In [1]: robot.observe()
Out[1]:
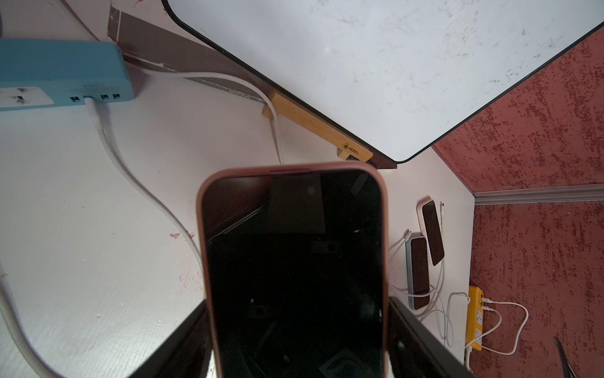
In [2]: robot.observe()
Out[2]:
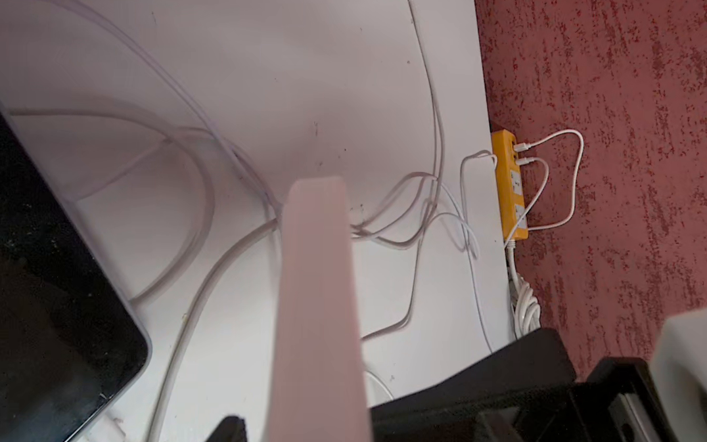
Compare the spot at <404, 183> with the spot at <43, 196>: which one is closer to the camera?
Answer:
The spot at <43, 196>
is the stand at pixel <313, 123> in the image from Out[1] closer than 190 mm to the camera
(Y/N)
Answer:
N
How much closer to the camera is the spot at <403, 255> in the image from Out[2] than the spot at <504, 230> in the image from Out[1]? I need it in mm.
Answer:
256 mm
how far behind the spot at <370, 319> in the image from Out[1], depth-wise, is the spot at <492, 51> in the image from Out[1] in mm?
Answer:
179 mm
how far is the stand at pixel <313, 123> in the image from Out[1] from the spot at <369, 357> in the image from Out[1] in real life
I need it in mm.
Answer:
263 mm
